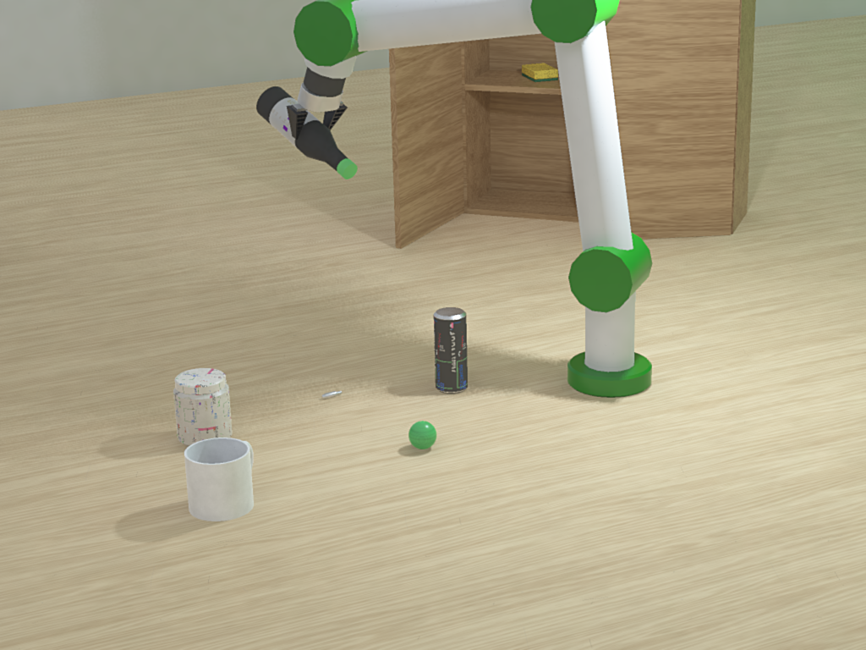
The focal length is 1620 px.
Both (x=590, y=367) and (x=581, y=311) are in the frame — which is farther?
(x=581, y=311)

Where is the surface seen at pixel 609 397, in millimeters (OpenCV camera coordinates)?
(283, 116, 2600)

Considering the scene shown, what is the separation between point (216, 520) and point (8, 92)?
9.569 ft

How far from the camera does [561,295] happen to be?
3082 mm

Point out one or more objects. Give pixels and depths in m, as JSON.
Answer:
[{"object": "jar", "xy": [201, 405], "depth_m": 2.424}, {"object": "bottle", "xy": [310, 133], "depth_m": 2.696}]

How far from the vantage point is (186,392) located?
7.954 ft

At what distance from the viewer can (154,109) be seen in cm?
476.6

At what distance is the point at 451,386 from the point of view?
262.3 centimetres

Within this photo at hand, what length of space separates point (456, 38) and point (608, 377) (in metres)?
0.59

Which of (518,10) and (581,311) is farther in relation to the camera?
(581,311)

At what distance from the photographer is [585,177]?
251.9 centimetres

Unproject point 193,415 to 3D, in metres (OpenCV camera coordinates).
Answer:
(-0.360, 0.135, 2.430)

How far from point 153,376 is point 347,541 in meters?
0.71

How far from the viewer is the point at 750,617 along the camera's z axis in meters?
1.94

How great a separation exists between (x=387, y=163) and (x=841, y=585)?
7.485ft

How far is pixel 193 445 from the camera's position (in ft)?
7.40

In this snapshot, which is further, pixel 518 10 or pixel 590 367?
pixel 590 367

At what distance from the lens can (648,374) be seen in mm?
2618
